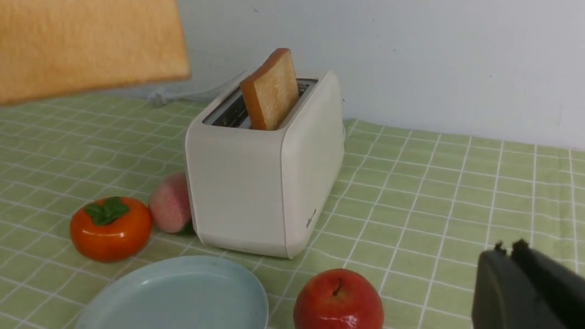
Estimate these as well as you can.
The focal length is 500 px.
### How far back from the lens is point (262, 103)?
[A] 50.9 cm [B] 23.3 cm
[A]

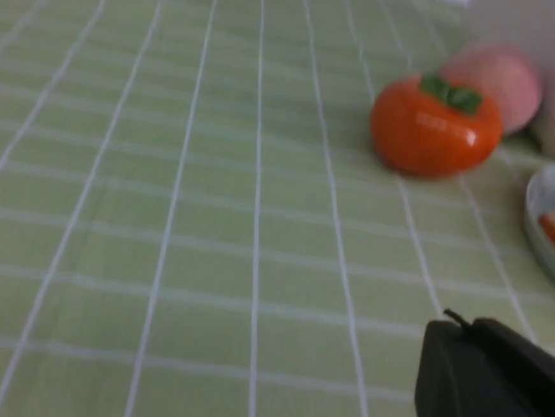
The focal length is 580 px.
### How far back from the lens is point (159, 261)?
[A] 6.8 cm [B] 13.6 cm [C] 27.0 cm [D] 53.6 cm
[C]

